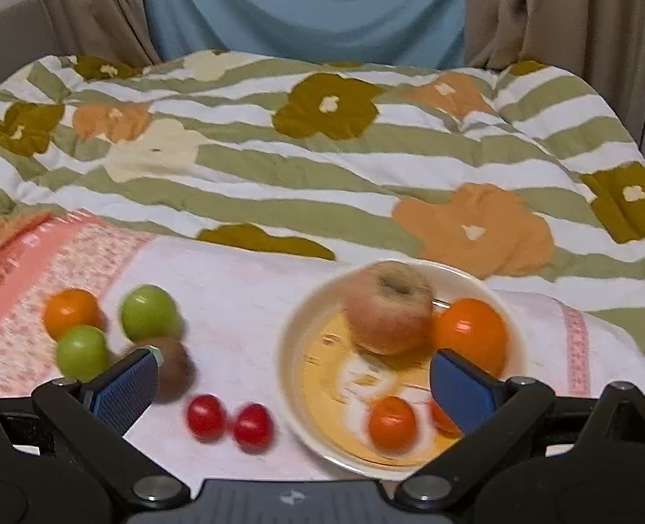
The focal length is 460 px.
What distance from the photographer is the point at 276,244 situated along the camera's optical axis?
0.744 metres

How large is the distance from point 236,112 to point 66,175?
445 millimetres

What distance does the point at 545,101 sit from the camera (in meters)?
0.961

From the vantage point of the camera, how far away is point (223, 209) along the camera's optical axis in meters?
0.838

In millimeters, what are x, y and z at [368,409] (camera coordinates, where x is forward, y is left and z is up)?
(328, -35, -109)

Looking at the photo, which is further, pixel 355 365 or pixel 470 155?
pixel 470 155

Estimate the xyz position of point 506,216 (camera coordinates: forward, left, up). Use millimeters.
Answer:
(736, -315, 76)

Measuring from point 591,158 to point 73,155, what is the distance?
1220 millimetres

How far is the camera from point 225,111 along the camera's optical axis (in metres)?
1.066

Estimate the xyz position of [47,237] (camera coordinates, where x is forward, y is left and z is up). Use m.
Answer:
(0.501, 0.343, 0.029)

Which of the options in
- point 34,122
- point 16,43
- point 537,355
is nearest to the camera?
point 537,355

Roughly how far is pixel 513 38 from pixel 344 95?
0.509 meters

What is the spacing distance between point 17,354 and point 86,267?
13.0 cm

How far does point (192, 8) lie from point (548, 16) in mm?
1197

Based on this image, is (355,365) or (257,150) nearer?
(355,365)

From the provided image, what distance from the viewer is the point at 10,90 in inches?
43.18

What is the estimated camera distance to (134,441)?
1.041ft

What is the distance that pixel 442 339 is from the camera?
327 mm

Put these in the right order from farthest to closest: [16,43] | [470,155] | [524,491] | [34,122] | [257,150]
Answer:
[16,43], [34,122], [257,150], [470,155], [524,491]

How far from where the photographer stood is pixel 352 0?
51.95 inches

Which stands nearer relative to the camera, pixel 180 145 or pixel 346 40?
pixel 180 145

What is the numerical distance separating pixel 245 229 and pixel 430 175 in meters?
0.352

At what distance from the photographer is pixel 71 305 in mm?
369
